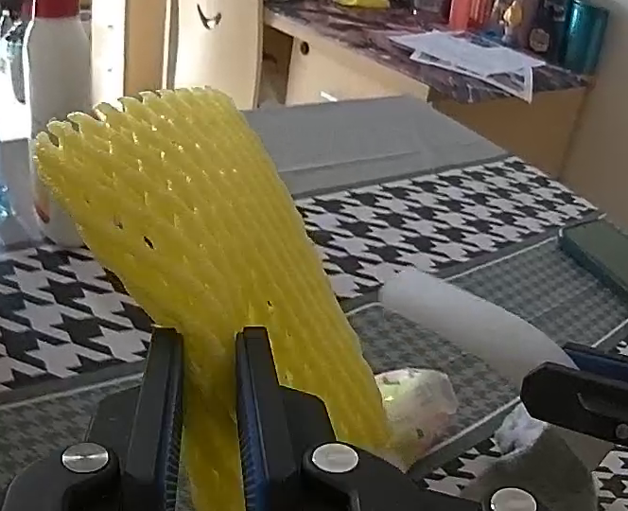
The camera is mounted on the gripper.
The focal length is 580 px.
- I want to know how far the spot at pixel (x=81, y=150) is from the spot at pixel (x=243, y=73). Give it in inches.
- Around 42.5 in.
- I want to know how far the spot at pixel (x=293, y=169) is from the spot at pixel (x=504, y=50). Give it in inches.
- Around 30.2 in.
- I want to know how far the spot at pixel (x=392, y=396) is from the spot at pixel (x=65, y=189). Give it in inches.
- Around 7.5 in.
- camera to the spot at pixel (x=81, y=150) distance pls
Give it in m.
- Around 0.125 m.
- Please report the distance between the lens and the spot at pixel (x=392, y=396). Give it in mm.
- Around 267 mm.
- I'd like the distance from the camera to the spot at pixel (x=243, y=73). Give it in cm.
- Around 114.5 cm.
